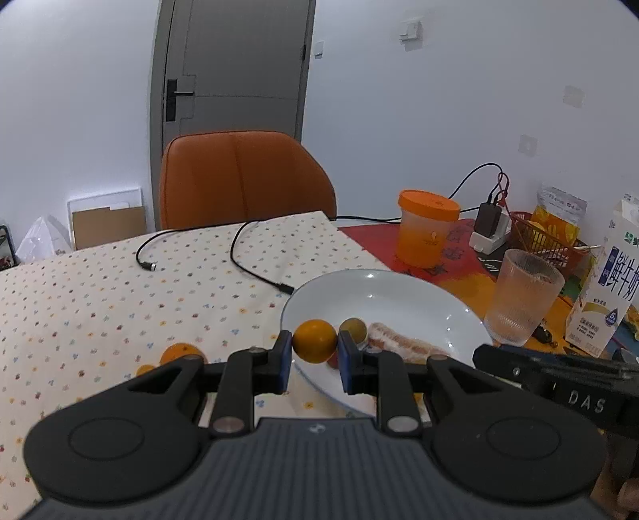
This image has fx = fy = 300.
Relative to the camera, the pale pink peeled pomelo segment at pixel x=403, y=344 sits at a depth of 0.260 m.
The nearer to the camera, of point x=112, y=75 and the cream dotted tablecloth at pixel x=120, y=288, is the cream dotted tablecloth at pixel x=120, y=288.
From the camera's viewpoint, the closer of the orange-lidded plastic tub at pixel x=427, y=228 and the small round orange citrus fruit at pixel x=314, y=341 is the small round orange citrus fruit.
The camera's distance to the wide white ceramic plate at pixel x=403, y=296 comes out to 0.334 m.
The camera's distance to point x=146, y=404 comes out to 0.060 m.
